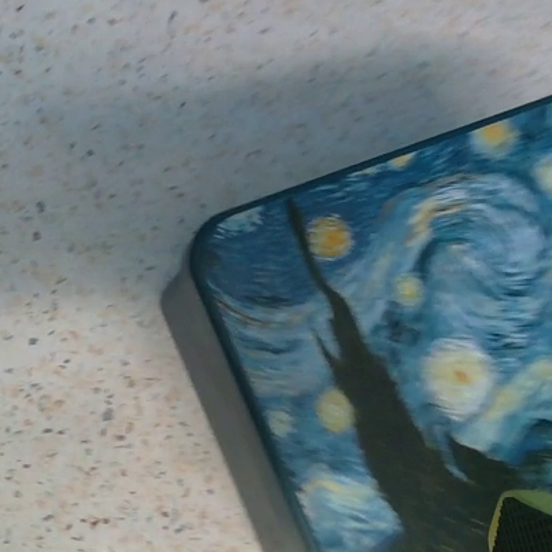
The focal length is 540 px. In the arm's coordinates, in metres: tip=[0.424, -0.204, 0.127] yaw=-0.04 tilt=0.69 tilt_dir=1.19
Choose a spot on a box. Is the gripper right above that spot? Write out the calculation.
Box: at (437, 364)
Spot straight below the gripper: (145, 460)
Offset right in the picture ~ 0.073 m
Offset up in the picture ~ 0.032 m
Picture right, in the arm's axes = (cos(yaw), sin(yaw)) = (cos(-0.04), sin(-0.04)) = (0.999, -0.040)
Picture up, in the arm's axes = (-sin(yaw), cos(yaw)) = (0.040, 0.999)
Move = offset right * picture right + offset up * picture up = 0.073 * (0.999, -0.040) + 0.032 * (0.040, 0.999) = (0.074, 0.029) m
Target = tip + move = (0.424, -0.204) + (0.074, 0.029) = (0.498, -0.175) m
Distance to move = sqrt(0.074**2 + 0.029**2) = 0.079 m
Lined up (within 0.02 m)? 0.079 >= 0.02, so no
